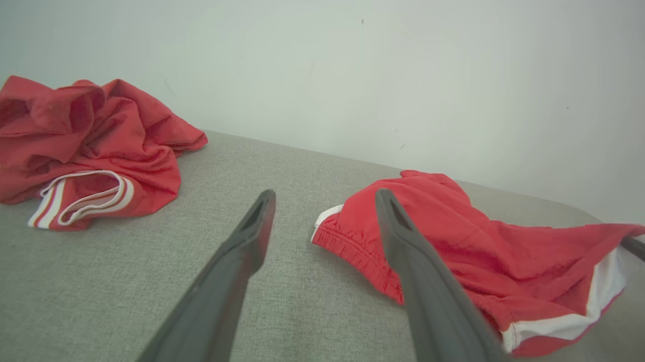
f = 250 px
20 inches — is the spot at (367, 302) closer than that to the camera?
Yes
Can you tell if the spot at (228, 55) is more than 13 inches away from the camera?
Yes
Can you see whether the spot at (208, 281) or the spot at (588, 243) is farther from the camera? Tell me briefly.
The more distant is the spot at (588, 243).
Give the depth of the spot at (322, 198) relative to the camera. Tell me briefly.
Looks like 12.4 inches.
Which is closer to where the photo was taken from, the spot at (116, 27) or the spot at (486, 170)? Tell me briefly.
It looks like the spot at (116, 27) is nearer.
